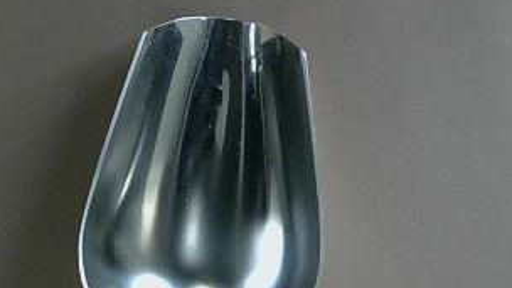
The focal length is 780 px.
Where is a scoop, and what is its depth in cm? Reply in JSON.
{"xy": [199, 256], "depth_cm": 32.1}
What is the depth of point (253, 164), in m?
0.324
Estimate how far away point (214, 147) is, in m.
0.324
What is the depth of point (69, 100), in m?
0.352
